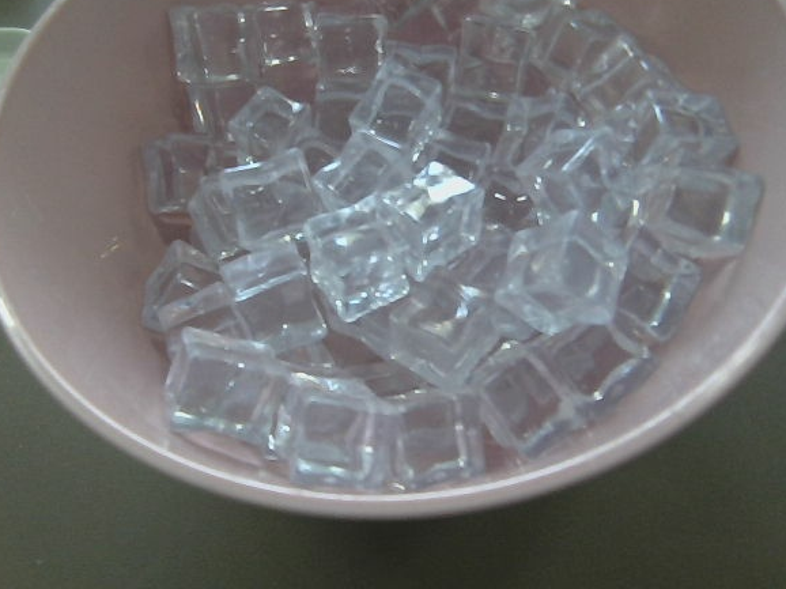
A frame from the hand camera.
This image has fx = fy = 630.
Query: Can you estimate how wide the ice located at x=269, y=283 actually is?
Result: 2.1 centimeters.
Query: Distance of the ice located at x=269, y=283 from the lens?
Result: 17.5 centimeters.
